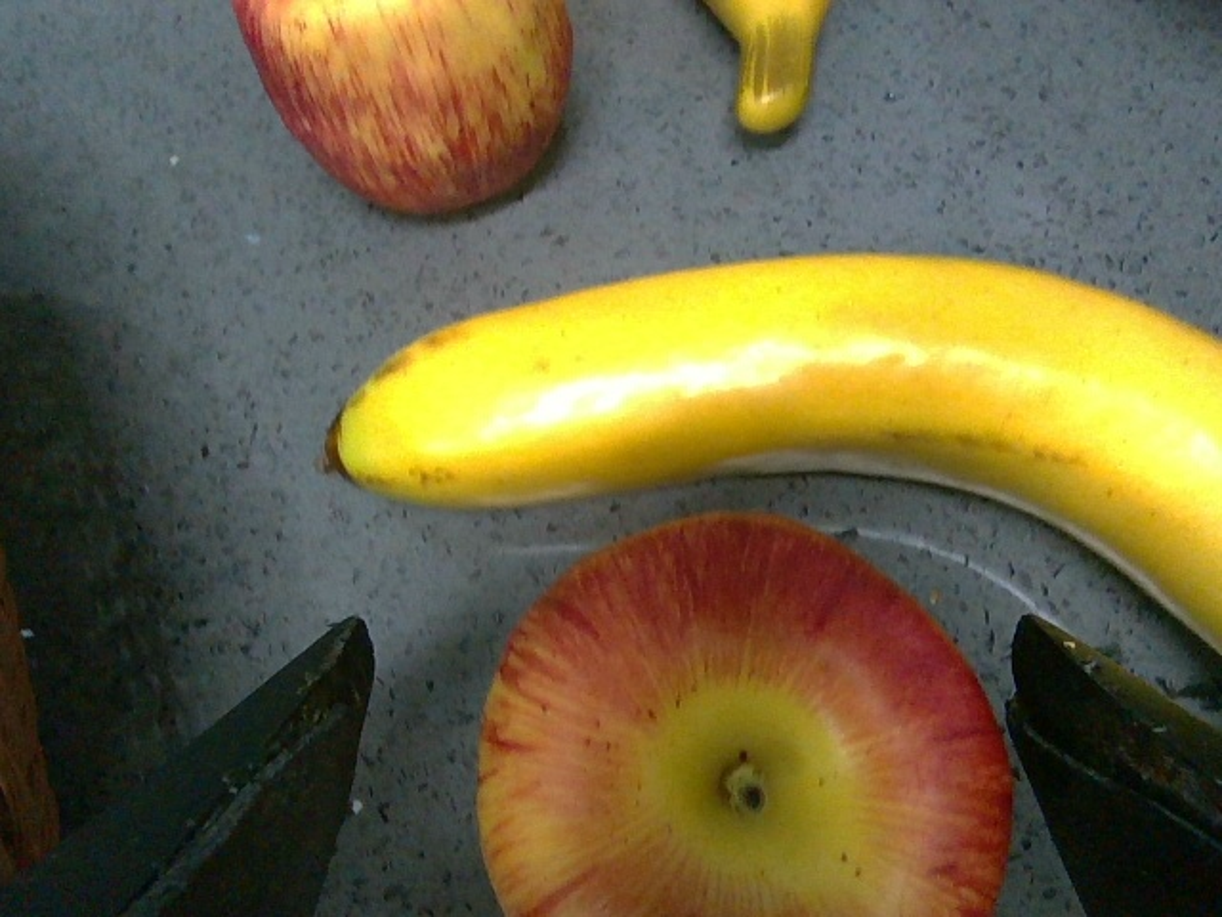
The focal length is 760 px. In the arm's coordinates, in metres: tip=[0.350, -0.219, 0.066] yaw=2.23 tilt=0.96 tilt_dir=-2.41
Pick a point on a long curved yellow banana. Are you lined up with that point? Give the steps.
Long curved yellow banana: pixel (802, 373)
Spot straight below the gripper: (677, 630)
Error right in the picture ≈ 0.022 m
Error up in the picture ≈ 0.045 m
Picture right, in the arm's axes = (cos(yaw), sin(yaw)) = (cos(2.23), sin(2.23)) = (-0.612, 0.790)
Picture up, in the arm's axes = (-sin(yaw), cos(yaw)) = (-0.790, -0.612)
Move = error right * picture right + error up * picture up = 0.022 * (-0.612, 0.790) + 0.045 * (-0.790, -0.612) = (-0.049, -0.010) m
New position = tip + move = (0.350, -0.219) + (-0.049, -0.010) = (0.301, -0.229) m
Length of the move = sqrt((-0.049)^2 + (-0.010)^2) = 0.050 m
Lined up (within 0.02 m)? 0.050 >= 0.02, so no
